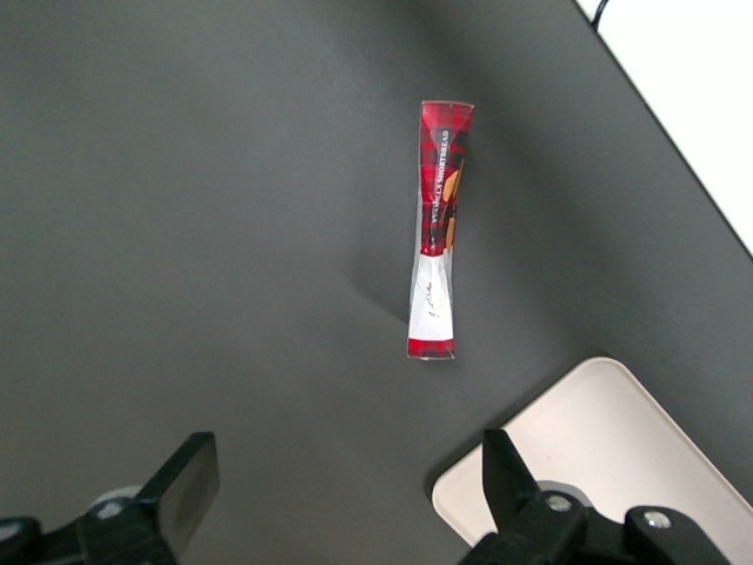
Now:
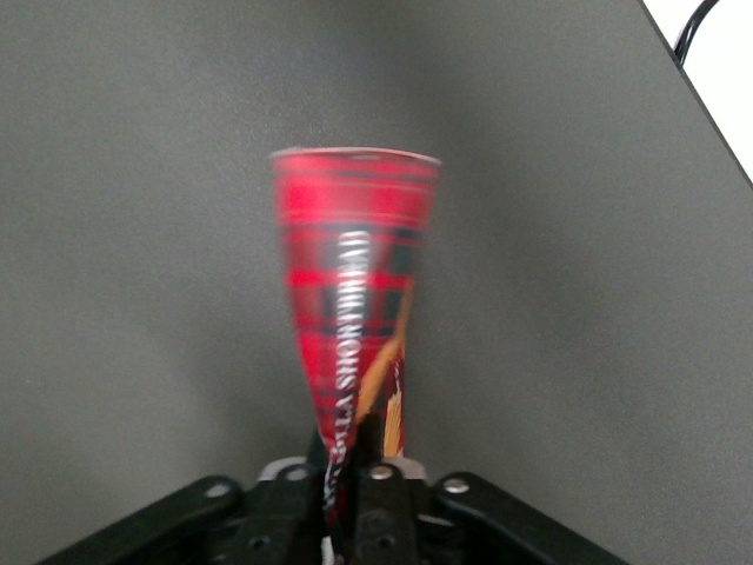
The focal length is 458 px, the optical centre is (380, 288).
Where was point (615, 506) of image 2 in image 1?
[569, 271]
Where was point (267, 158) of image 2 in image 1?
[381, 106]
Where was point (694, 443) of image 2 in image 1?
[611, 235]
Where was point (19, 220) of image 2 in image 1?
[269, 149]
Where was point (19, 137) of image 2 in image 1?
[266, 109]
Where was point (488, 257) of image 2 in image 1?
[496, 145]
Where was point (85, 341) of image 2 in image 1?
[303, 205]
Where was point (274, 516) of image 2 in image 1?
on the gripper
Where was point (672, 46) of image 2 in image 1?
[592, 19]
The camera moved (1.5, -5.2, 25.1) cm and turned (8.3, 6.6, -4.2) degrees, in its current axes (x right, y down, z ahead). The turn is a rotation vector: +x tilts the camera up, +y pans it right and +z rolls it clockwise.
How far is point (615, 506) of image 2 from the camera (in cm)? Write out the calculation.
In image 1: (569, 271)
Lens distortion: small
Corrected for the turn = (569, 271) rotated by (-8.3, -6.6, 4.2) degrees = (509, 349)
Shift in y = 349 - 506 = -157 px
Pixels from centre = 349 - 288 = 61 px
Depth = (focal length * move down - pixels from centre * move ahead) / shift = (458 * (-5.2) - 61 * 25.1) / (-157) = (-2381.6 - 1531.1) / (-157) = -3912.7 / (-157) = 24.9 cm
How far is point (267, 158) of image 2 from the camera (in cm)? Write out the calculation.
In image 1: (381, 106)
Lens distortion: small
Corrected for the turn = (381, 106) rotated by (-8.3, -6.6, 4.2) degrees = (340, 177)
Shift in x = 340 - 267 = 73 px
Pixels from centre = 340 - 380 = -40 px
Depth = (focal length * move right - pixels from centre * move ahead) / shift = (458 * 1.5 - (-40) * 25.1) / 73 = (687 - (-1004)) / 73 = 1691 / 73 = 23.2 cm
